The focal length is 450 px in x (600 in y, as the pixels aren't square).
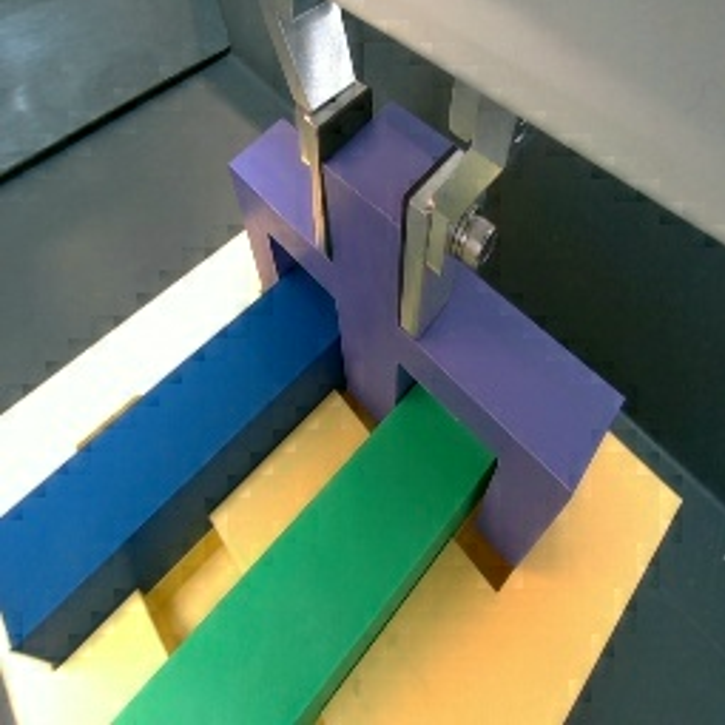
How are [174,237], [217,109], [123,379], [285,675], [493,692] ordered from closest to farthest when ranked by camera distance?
1. [285,675]
2. [493,692]
3. [123,379]
4. [174,237]
5. [217,109]

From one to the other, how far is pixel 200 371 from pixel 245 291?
0.063m

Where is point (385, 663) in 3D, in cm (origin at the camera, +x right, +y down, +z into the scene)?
(0.8, 8.2, 16.1)

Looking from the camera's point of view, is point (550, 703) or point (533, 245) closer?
point (550, 703)

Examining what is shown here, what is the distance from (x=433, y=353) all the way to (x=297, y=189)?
0.255 ft

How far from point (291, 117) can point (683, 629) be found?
38.9 cm

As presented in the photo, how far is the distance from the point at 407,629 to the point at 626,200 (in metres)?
0.196

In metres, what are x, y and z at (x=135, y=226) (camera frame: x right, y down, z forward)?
(-0.176, -0.079, 0.339)

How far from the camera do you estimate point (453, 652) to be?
6.38 inches

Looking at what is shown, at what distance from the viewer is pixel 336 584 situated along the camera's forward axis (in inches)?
5.81

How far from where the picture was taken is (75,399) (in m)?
0.209

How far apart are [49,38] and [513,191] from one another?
39.7cm

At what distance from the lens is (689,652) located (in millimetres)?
211

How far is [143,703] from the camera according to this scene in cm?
13.2

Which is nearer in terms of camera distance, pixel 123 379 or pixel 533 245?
pixel 123 379

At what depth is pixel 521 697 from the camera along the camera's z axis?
0.156 m

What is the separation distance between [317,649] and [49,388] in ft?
0.547

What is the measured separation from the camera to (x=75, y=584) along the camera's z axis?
0.481ft

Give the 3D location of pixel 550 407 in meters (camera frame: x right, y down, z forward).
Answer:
(0.056, 0.010, 0.133)

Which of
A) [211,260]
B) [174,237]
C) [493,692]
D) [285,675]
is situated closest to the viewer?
[285,675]

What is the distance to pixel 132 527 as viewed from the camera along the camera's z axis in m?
0.155

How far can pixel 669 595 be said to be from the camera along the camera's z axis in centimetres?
22.2
